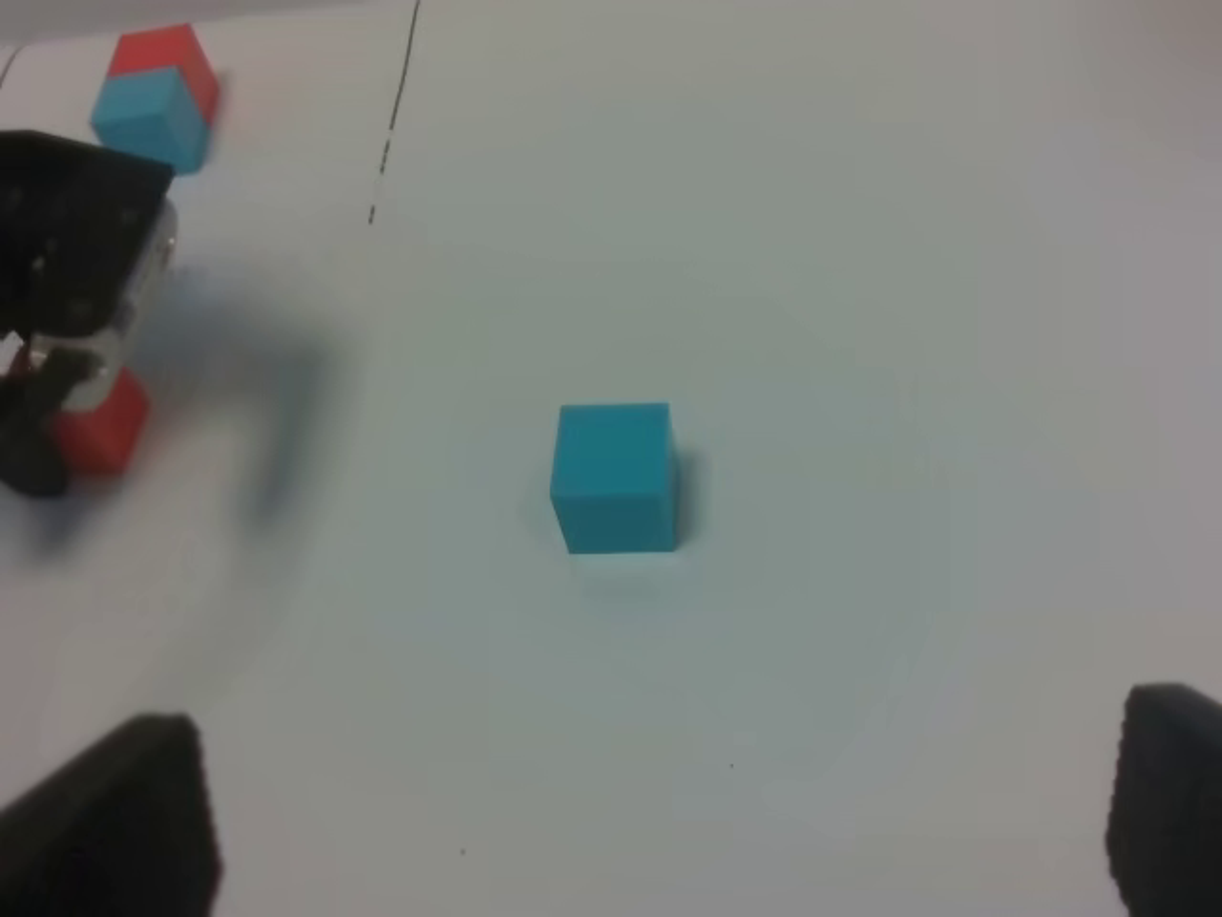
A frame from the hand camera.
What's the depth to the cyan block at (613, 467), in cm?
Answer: 40.7 cm
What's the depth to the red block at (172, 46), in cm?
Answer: 62.5 cm
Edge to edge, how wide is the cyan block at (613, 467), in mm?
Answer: 44 mm
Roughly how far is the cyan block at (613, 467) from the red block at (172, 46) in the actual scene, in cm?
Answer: 39.0 cm
